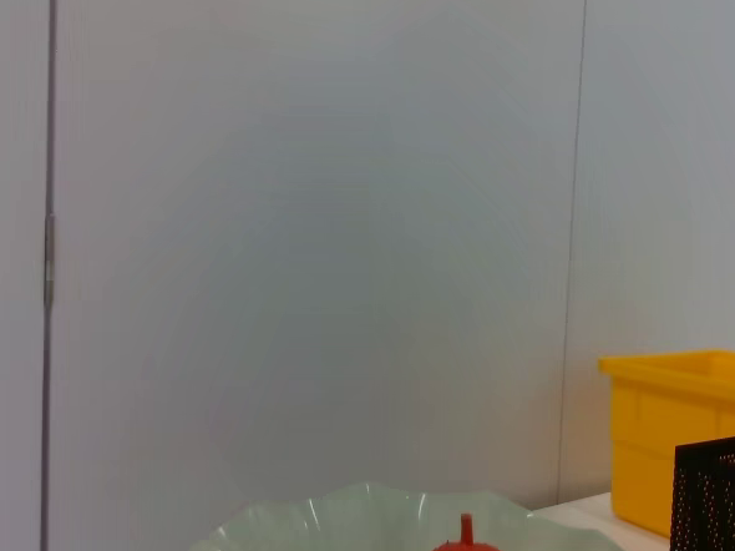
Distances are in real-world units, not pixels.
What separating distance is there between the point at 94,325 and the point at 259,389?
0.107 metres

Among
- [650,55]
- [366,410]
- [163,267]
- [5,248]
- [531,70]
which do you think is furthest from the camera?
[650,55]

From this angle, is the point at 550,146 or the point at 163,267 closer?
the point at 163,267

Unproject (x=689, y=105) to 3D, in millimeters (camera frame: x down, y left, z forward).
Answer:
(-148, -280, 672)

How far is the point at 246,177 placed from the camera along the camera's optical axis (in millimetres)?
447

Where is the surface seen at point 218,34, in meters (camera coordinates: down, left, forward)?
(-0.136, 0.084, 0.431)

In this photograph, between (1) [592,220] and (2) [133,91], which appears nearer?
(2) [133,91]

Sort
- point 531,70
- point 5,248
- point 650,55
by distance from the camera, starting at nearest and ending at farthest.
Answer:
point 5,248
point 531,70
point 650,55

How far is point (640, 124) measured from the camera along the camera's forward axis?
2.099 ft

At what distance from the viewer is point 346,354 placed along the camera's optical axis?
1.629ft

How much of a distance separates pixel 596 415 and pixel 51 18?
0.496m

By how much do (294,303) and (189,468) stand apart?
0.377 ft

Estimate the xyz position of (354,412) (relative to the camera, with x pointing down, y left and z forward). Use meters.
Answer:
(0.091, 0.009, 0.503)

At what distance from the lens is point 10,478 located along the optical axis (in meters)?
0.387

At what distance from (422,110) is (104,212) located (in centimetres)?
22.4

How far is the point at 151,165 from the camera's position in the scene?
1.362ft

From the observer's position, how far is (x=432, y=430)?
0.543m

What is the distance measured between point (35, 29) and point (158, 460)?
237mm

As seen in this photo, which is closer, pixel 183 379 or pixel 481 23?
pixel 183 379

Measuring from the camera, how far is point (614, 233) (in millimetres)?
632

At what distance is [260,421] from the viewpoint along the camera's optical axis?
1.526 feet

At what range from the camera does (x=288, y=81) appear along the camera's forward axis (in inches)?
18.00

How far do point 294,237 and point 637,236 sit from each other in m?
0.327
